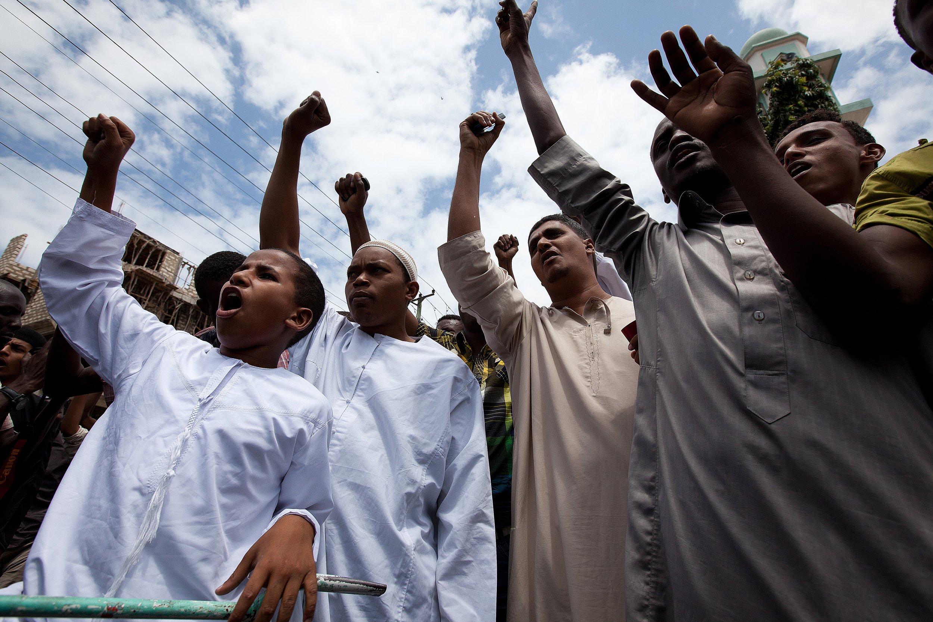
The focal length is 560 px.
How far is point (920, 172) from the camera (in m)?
0.805
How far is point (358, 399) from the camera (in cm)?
121.6
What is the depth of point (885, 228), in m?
0.773
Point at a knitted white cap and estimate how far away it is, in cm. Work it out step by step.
Location: (398, 254)
Endpoints: (370, 240), (417, 269)
Size in pixels = sqrt((417 - 370)^2 + (269 - 240)^2) = 55 px
True size: about 15.3 cm
Depth = focal length * true size / size in pixels = 560 * 15.3 / 55 = 155.8 cm
